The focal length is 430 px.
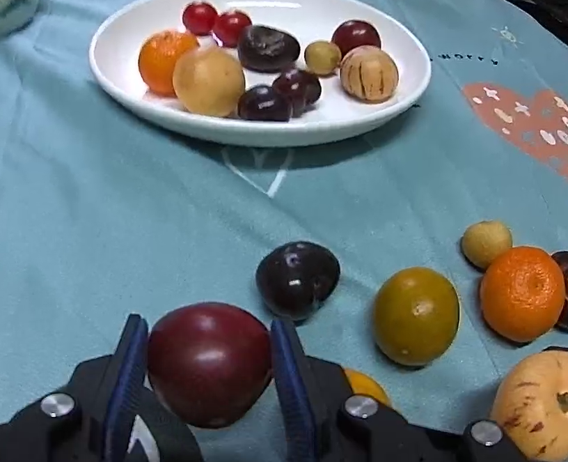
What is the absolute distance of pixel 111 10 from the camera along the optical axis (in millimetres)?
376

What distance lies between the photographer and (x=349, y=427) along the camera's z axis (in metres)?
0.080

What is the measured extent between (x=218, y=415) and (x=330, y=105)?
8.73 inches

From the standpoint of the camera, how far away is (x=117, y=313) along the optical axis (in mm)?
171

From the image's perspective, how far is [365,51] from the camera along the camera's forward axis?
0.272 meters

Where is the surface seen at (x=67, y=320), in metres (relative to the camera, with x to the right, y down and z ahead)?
(-0.091, 0.039, 0.163)

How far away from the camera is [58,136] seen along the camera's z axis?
23.9cm

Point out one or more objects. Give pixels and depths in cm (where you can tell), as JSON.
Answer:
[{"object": "red fruit", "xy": [210, 373], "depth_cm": 11.1}, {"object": "plate", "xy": [409, 80]}, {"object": "table", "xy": [40, 164], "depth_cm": 22.2}]

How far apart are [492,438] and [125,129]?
0.245m

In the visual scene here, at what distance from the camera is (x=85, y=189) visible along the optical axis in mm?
214

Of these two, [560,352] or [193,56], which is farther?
[193,56]

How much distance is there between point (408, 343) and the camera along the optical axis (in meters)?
0.156

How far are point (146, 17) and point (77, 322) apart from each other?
0.277 metres

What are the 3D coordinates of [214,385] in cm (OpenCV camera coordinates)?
(-1.8, 4.2, 11.1)

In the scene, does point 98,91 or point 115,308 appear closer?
point 115,308

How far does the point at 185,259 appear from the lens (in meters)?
0.194

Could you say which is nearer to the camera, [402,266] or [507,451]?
[507,451]

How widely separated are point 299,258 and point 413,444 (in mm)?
110
